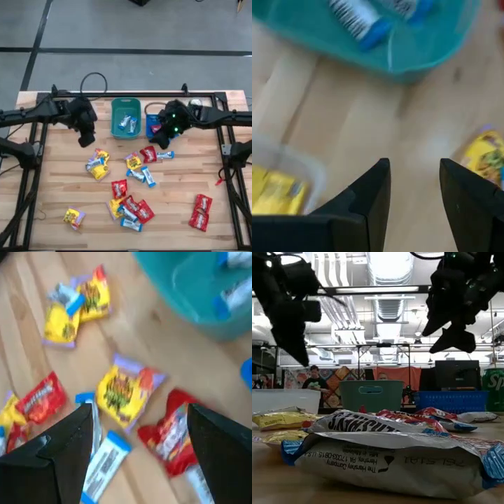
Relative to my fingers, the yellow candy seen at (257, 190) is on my left.
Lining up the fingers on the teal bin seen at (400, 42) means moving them 0.2 inches left and 2.3 inches up.
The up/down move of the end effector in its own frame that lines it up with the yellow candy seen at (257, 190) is 2.5 inches down.
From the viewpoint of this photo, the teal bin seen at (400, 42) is 9.3 inches away.
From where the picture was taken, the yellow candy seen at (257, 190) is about 7.8 inches away.
